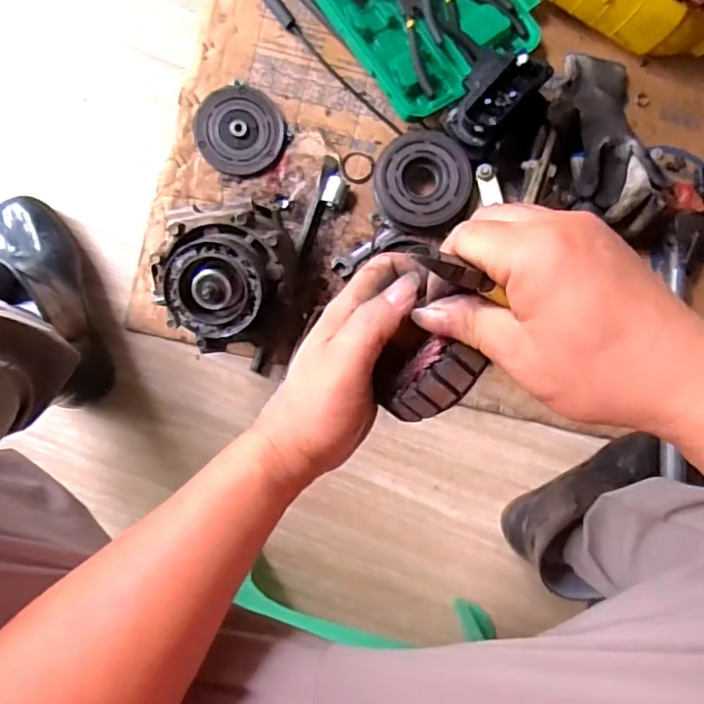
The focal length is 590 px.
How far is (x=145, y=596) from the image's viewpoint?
266 mm

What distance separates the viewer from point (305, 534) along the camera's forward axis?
70.6 cm

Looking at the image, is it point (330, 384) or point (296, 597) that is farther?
point (296, 597)

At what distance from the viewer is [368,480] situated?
714 mm

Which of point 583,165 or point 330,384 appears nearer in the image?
point 330,384

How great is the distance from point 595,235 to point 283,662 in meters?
0.263

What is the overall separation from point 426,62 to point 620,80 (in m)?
0.242

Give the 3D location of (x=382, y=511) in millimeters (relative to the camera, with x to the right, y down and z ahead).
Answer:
(36, 190, 707)

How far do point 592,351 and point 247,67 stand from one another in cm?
65.8

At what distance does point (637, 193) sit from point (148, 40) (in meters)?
1.215

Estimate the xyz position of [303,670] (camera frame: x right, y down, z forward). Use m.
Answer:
(-0.025, 0.169, 0.313)

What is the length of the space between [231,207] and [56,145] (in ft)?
3.401

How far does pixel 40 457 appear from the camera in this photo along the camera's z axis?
65.3cm

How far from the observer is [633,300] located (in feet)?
0.732

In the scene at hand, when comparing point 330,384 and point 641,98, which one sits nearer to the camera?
point 330,384

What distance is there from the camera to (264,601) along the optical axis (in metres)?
0.548

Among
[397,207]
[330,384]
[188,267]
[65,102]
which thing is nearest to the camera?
[330,384]

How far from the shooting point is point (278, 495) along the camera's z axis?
303 mm

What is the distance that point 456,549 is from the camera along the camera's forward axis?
0.710 metres

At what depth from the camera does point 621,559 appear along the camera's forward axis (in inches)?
19.97

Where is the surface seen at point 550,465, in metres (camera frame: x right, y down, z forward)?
(0.242, 0.138, 0.720)

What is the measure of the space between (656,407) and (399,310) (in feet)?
0.392

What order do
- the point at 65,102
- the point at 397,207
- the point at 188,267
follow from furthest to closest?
the point at 65,102 → the point at 397,207 → the point at 188,267
